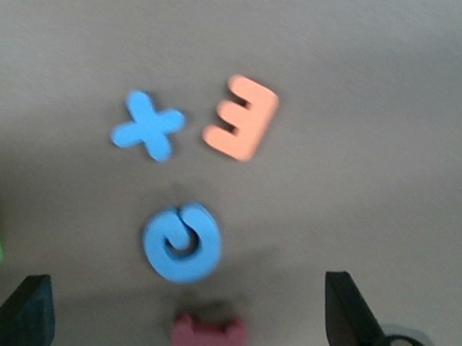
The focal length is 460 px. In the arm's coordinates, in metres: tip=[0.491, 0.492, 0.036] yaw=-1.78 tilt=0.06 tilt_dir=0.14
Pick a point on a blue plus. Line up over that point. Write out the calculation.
Blue plus: at (151, 126)
Going straight down, the gripper lands at: (194, 250)
Error right in the picture ≈ -0.017 m
Error up in the picture ≈ 0.054 m
Picture right, in the arm's axes = (cos(yaw), sin(yaw)) = (cos(-1.78), sin(-1.78)) = (-0.208, -0.978)
Picture up, in the arm's axes = (-sin(yaw), cos(yaw)) = (0.978, -0.208)
Move = error right * picture right + error up * picture up = -0.017 * (-0.208, -0.978) + 0.054 * (0.978, -0.208) = (0.056, 0.005) m
Target = tip + move = (0.491, 0.492) + (0.056, 0.005) = (0.547, 0.497) m
Distance to move = sqrt(0.056^2 + 0.005^2) = 0.056 m
Lined up already (within 0.02 m)? 0.056 >= 0.02, so no
